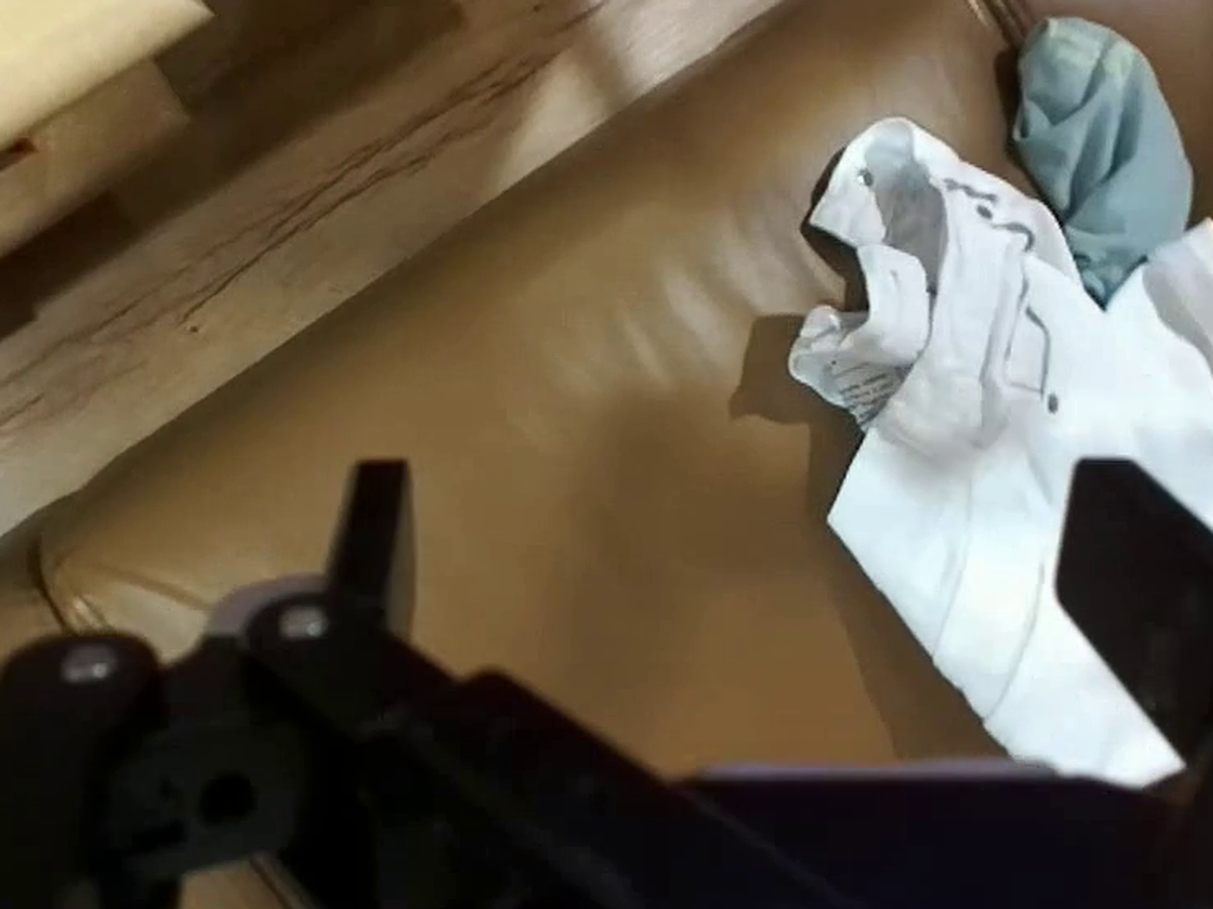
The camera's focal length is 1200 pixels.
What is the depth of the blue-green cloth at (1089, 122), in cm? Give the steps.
Actual span ≈ 13.6 cm
Edges: (1041, 27), (1154, 247)
Span in pixels = √((1154 − 1041)² + (247 − 27)²) = 247 px
Distance from the camera = focal length × actual span / span in pixels = 1200 × 13.6 / 247 = 66.1 cm
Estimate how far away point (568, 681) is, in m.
0.59
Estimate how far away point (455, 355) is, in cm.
59.0
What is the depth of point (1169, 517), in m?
0.14
